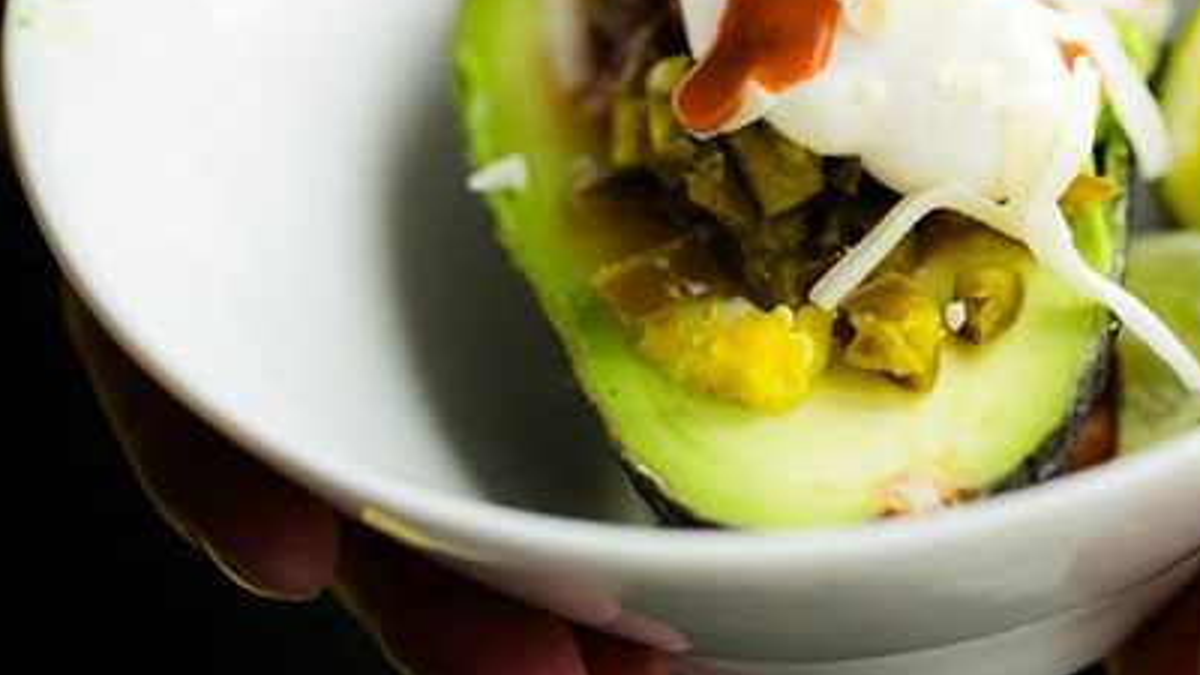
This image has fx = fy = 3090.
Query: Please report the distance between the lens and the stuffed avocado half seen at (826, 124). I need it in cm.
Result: 30.7 cm
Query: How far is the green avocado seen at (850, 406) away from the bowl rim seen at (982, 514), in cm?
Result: 3.9 cm
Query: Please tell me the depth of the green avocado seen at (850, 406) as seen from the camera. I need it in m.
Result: 0.305 m
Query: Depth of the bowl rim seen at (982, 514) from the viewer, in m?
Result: 0.268 m
